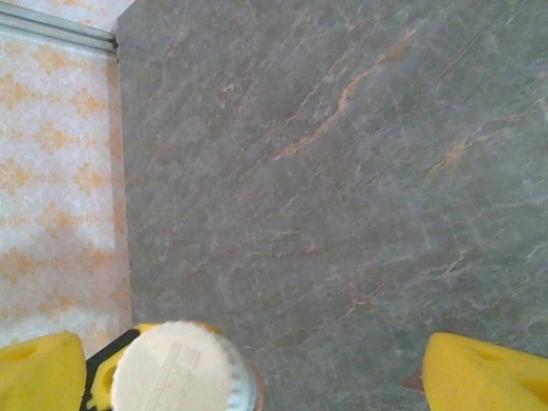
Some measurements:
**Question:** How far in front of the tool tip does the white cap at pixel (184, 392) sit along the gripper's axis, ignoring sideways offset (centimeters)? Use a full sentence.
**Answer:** In the pointing direction, the distance still to close between the jaws and the white cap at pixel (184, 392) is 2.2cm.

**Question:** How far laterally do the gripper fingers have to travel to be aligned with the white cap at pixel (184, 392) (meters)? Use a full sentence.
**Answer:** To be in line with the white cap at pixel (184, 392), the fingertips should slide 0.022m to the left.

